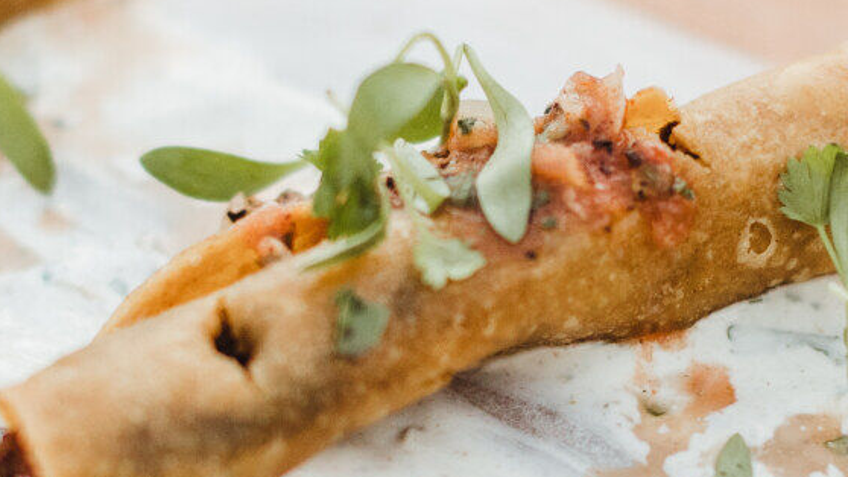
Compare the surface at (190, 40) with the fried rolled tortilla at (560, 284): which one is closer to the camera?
The fried rolled tortilla at (560, 284).
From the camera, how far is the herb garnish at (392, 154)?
31.7 cm.
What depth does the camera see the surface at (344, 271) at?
31.4 cm.
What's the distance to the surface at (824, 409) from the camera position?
33.2 cm.
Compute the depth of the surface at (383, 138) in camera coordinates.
31.1 cm.
